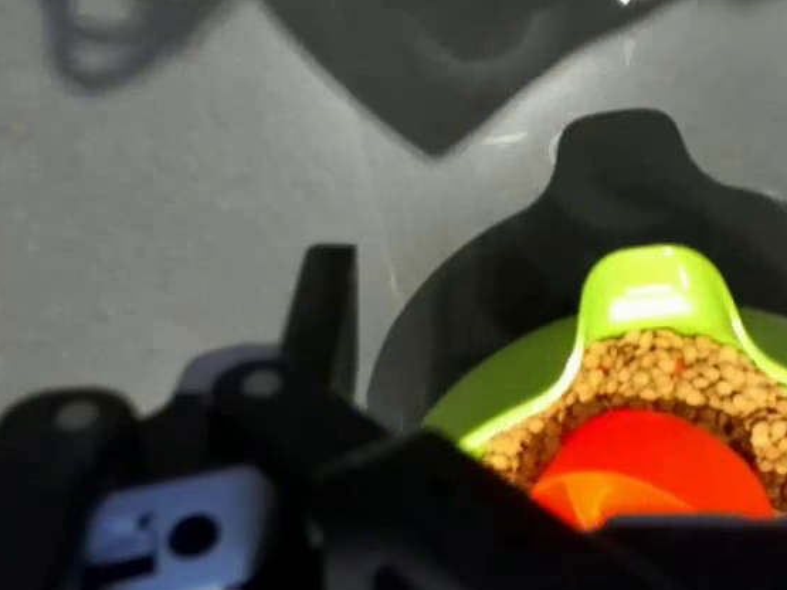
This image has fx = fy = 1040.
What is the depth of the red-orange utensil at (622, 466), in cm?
31.3
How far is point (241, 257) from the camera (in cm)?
33.9
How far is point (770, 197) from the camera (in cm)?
32.5
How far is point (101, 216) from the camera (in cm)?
33.6
